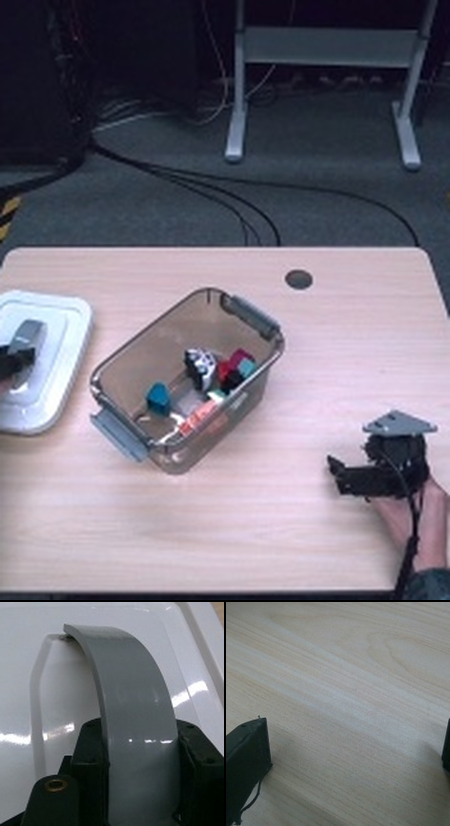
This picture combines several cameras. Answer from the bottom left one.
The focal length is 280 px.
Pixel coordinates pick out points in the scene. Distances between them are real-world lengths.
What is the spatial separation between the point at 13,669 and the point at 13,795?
0.266ft

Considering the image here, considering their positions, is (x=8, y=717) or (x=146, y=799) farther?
(x=8, y=717)

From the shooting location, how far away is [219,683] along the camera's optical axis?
191mm

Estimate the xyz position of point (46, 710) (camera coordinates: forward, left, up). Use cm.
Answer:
(16.7, 3.9, 0.2)

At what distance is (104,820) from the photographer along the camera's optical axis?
0.260 ft

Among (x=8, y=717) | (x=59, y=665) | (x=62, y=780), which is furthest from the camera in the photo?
(x=59, y=665)

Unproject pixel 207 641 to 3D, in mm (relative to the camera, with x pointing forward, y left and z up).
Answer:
(208, -71, 54)

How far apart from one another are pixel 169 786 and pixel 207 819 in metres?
0.014

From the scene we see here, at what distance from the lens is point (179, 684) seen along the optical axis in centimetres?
18.6

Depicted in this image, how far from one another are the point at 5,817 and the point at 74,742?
0.053 metres

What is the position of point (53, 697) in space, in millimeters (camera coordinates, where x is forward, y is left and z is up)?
(172, 36, 10)

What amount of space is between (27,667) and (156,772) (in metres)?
0.127

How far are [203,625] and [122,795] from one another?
172 mm

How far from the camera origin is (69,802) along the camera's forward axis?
2.50 inches

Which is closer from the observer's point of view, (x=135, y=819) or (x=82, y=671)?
(x=135, y=819)

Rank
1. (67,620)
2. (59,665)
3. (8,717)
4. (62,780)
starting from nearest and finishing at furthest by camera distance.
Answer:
(62,780) → (8,717) → (59,665) → (67,620)

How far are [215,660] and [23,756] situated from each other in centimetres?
14.4

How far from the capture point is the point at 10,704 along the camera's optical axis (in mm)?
168

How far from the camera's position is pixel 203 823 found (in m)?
0.077

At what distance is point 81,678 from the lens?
0.595 feet

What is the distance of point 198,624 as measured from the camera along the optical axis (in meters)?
0.213

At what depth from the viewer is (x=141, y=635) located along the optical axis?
0.202 metres

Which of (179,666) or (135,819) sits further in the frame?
(179,666)
